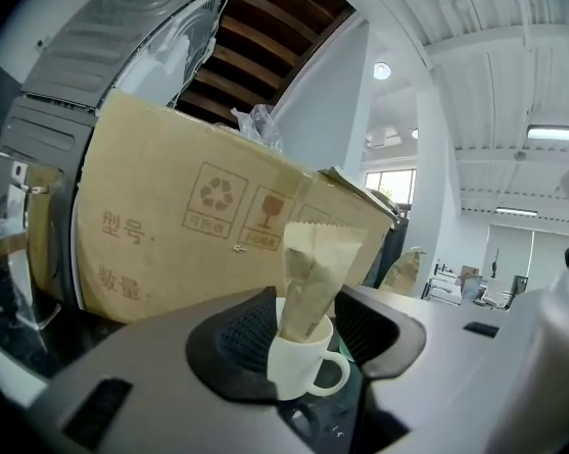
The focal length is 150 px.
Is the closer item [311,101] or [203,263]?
[203,263]

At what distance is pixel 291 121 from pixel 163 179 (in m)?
1.29

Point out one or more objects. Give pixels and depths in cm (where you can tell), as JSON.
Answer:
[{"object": "cup", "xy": [297, 355]}, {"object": "tan paper wrapper", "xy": [311, 279], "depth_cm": 8.7}]

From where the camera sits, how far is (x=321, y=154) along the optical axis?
2.226 feet

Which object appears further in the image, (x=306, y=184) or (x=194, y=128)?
(x=306, y=184)

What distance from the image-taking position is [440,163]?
0.78 m

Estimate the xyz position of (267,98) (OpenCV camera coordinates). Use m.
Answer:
(-0.222, -1.386, 1.357)

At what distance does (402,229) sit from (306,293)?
1.46 meters

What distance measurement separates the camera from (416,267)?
0.18 metres

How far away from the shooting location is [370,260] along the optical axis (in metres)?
0.31

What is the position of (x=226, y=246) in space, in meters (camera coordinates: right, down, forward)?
(-0.067, 0.023, 0.176)

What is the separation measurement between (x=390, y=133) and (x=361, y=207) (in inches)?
125.46

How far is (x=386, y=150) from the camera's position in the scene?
2.58 metres

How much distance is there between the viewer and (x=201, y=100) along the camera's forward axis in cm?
125.9

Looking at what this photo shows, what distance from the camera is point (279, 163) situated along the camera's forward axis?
0.17 metres

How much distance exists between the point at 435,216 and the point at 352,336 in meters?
1.26

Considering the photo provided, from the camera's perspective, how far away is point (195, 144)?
0.438ft

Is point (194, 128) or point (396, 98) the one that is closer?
point (194, 128)
